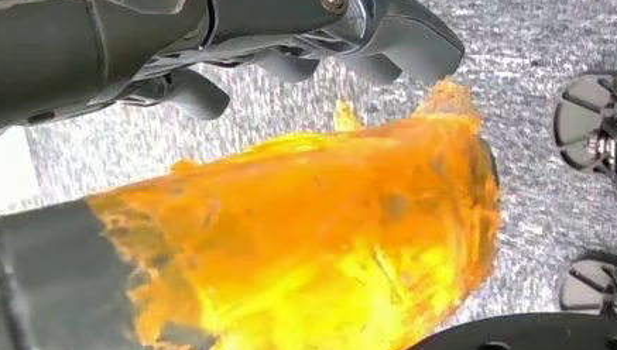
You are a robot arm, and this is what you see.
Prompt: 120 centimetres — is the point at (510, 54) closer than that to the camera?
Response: yes

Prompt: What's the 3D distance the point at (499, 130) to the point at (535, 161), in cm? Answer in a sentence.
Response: The distance of the point at (499, 130) from the point at (535, 161) is about 5.2 centimetres.

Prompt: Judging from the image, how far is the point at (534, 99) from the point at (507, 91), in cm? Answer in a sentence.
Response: Taking depth into account, the point at (534, 99) and the point at (507, 91) are 2.9 centimetres apart.

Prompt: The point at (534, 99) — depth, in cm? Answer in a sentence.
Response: As far as I can tell, the point at (534, 99) is 64.2 centimetres from the camera.

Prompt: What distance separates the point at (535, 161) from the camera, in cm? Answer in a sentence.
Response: The estimated depth of the point at (535, 161) from the camera is 66.4 centimetres.

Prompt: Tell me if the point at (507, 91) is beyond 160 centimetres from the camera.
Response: no

